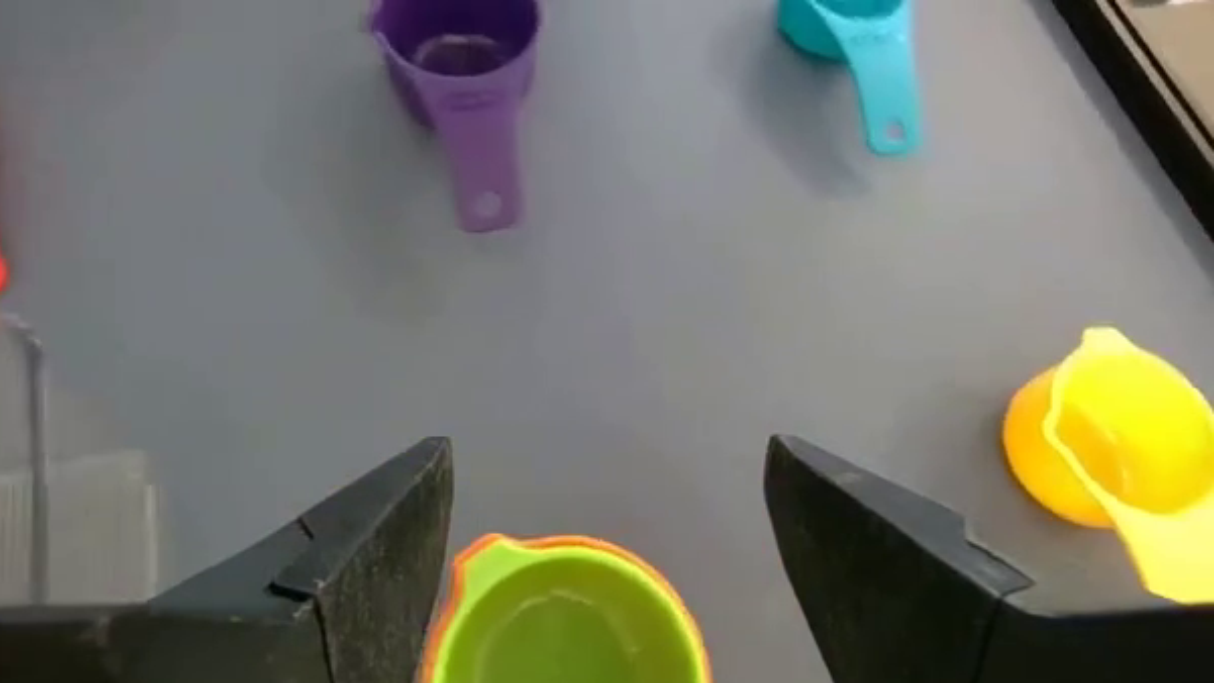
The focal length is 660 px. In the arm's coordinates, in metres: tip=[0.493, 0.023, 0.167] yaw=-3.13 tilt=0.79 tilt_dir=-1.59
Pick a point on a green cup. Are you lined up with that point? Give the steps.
Green cup: pixel (564, 639)
Going straight down, the gripper lands at: (587, 564)
Error right in the picture ≈ -0.005 m
Error up in the picture ≈ -0.020 m
Picture right, in the arm's axes = (cos(yaw), sin(yaw)) = (cos(-3.13), sin(-3.13)) = (-1.000, -0.012)
Picture up, in the arm's axes = (-sin(yaw), cos(yaw)) = (0.012, -1.000)
Move = error right × picture right + error up × picture up = -0.005 × (-1.000, -0.012) + (-0.020) × (0.012, -1.000) = (0.005, 0.020) m
New position = tip + move = (0.493, 0.023) + (0.005, 0.020) = (0.498, 0.043) m
Length of the move = √(0.005² + 0.020²) = 0.021 m
Lined up (within 0.02 m)? 0.021 ≥ 0.02, so no
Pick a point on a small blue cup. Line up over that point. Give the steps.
Small blue cup: pixel (857, 31)
Going straight down, the gripper lands at: (587, 564)
Error right in the picture ≈ 0.137 m
Error up in the picture ≈ 0.258 m
Picture right, in the arm's axes = (cos(yaw), sin(yaw)) = (cos(-3.13), sin(-3.13)) = (-1.000, -0.012)
Picture up, in the arm's axes = (-sin(yaw), cos(yaw)) = (0.012, -1.000)
Move = error right × picture right + error up × picture up = 0.137 × (-1.000, -0.012) + 0.258 × (0.012, -1.000) = (-0.134, -0.260) m
New position = tip + move = (0.493, 0.023) + (-0.134, -0.260) = (0.359, -0.237) m
Length of the move = √((-0.134)² + (-0.260)²) = 0.292 m
Lined up already (within 0.02 m)? 0.292 ≥ 0.02, so no
